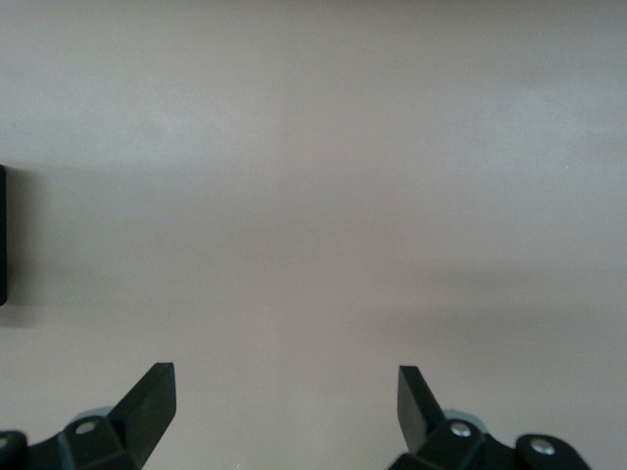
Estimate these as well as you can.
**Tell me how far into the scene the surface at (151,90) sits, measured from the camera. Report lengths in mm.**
It's about 548 mm away.

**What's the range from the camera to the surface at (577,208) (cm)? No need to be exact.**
Roughly 56 cm from the viewpoint.

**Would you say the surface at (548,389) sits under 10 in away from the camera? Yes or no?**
no

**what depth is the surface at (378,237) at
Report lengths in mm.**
Around 568 mm.

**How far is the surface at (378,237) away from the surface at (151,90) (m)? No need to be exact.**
0.40 m

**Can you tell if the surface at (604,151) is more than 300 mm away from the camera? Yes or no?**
yes

